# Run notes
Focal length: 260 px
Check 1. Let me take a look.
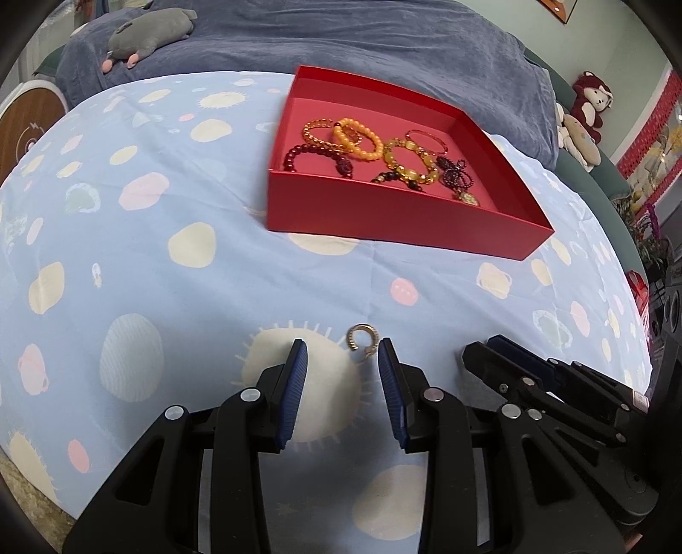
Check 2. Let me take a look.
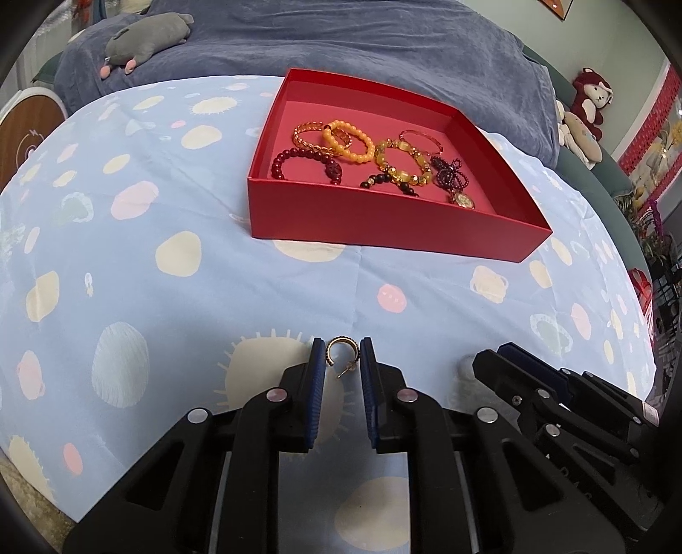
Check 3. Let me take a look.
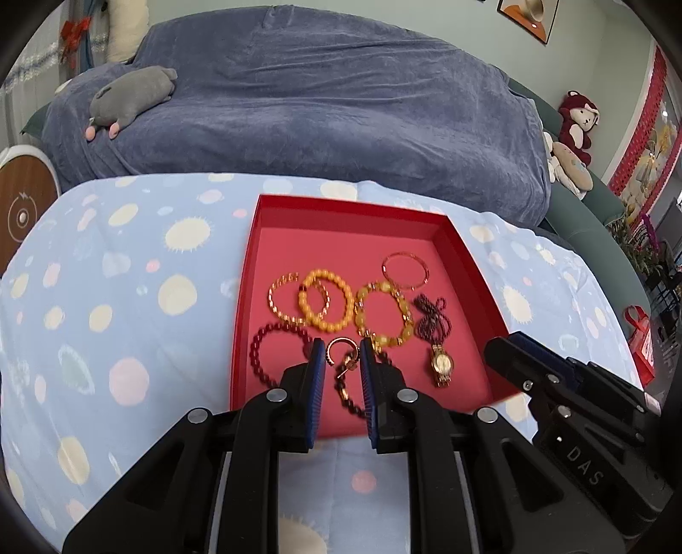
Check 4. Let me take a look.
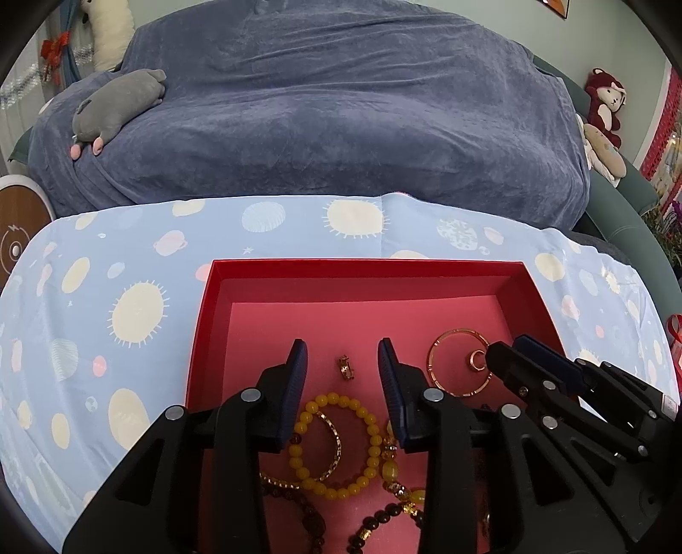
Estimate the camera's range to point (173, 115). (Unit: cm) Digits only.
57.8
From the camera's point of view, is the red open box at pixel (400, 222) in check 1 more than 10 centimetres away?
Yes.
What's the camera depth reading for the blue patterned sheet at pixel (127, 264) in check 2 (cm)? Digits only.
13.0
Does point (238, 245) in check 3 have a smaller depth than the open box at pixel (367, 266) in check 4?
No.
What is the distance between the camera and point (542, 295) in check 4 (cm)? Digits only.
23.0
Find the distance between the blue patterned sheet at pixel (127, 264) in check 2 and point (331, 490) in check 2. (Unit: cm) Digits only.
17.8
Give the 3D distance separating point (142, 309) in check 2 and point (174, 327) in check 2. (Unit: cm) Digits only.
2.6
